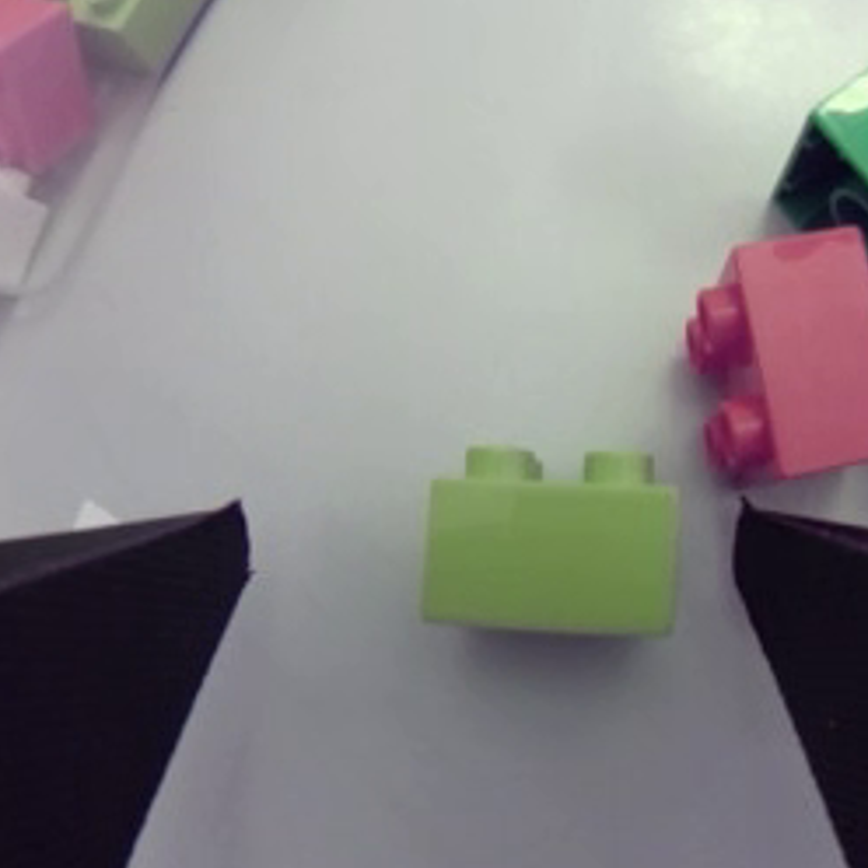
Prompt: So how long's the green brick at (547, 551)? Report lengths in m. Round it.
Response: 0.03 m or so.

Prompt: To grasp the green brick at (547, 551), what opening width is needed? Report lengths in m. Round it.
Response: 0.02 m, roughly.

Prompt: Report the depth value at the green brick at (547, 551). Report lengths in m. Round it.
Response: That's 0.09 m.

